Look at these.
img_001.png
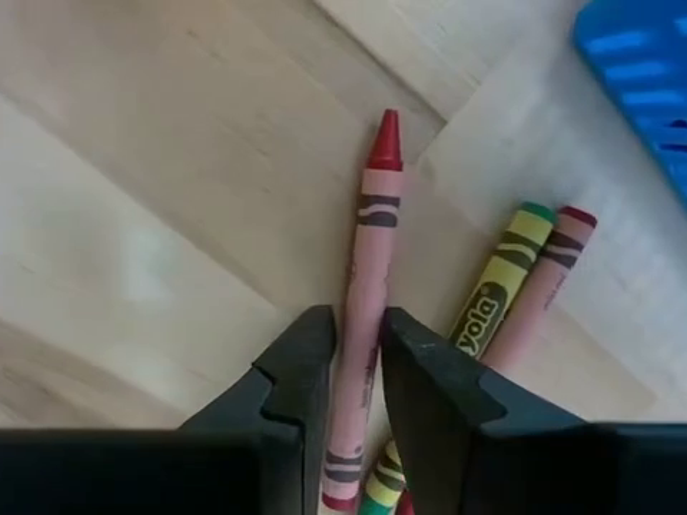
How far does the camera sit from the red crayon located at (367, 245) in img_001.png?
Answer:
9.9 cm.
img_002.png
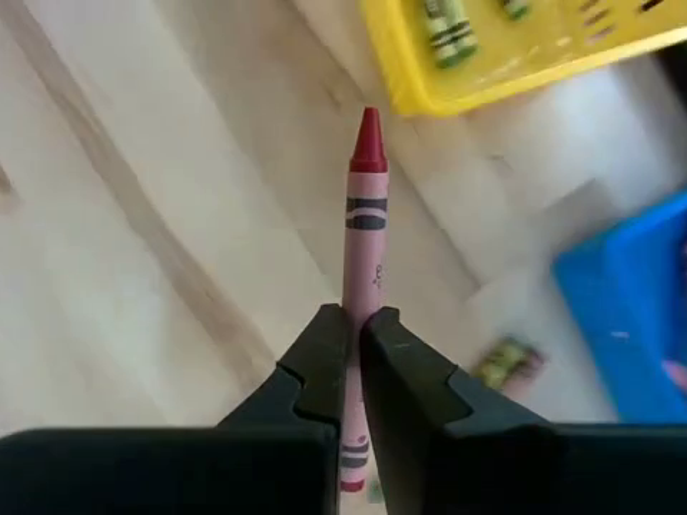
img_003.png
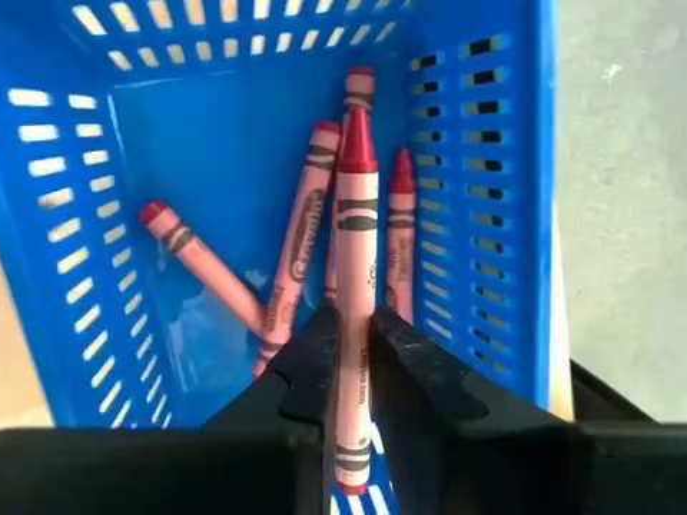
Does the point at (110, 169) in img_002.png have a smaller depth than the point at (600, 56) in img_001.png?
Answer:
No.
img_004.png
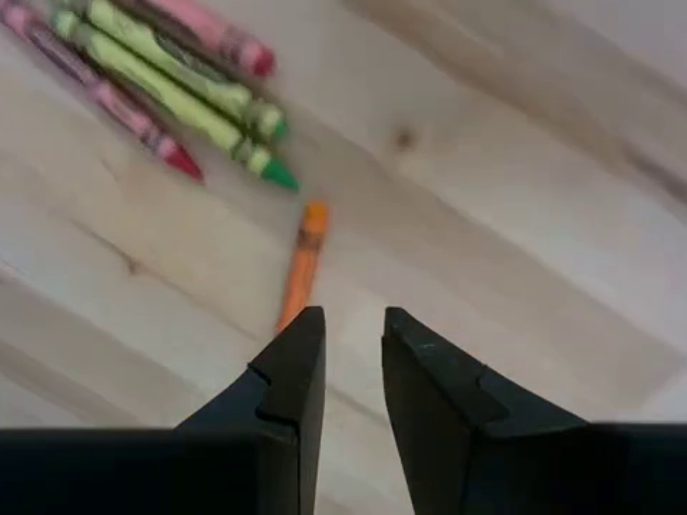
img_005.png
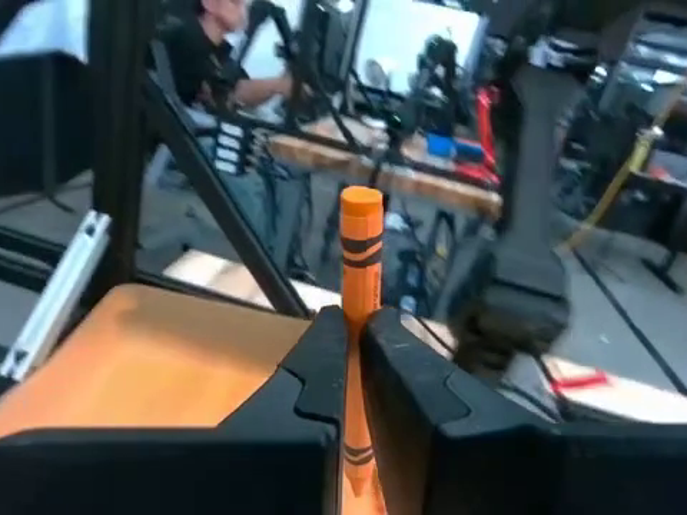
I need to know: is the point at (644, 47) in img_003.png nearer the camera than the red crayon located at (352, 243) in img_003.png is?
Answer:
No.
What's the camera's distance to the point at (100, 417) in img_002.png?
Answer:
18.6 cm.
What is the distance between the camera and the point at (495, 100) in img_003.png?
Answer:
11.1 cm.
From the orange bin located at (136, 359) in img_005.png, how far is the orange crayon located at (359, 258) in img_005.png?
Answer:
36.0 cm.
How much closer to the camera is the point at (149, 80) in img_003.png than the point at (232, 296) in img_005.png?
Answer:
37.6 cm.
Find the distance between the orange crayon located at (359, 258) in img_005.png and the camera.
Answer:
9.6 cm.
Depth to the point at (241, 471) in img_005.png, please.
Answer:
3.4 cm.
